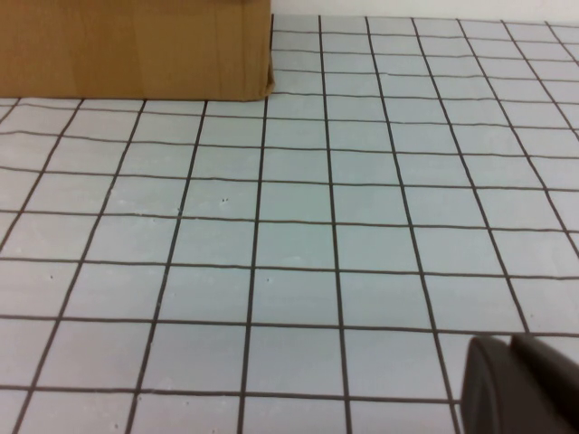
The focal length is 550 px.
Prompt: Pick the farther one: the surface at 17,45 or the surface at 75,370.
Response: The surface at 17,45 is more distant.

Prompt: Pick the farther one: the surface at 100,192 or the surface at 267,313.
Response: The surface at 100,192 is more distant.

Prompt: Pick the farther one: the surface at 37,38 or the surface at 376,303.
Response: The surface at 37,38 is more distant.

